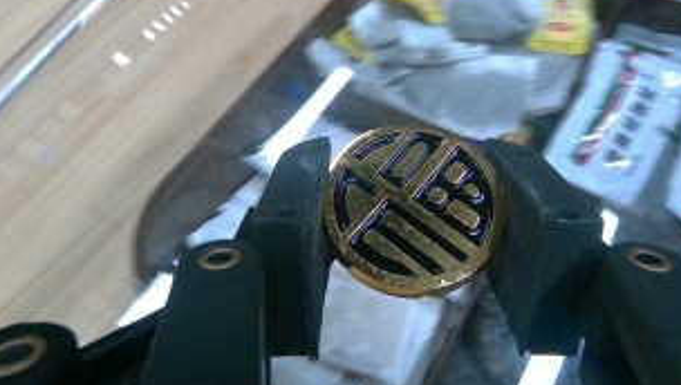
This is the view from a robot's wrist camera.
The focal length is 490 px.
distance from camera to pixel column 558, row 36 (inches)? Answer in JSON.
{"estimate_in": 9.4}

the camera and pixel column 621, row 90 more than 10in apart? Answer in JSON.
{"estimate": false}

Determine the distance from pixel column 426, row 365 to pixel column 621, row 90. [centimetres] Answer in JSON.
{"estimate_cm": 14.4}

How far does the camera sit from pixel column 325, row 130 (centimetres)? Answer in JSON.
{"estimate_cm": 24.8}

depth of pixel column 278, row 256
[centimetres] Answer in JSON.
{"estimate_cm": 7.5}

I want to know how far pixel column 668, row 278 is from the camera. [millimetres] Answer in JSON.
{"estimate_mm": 65}

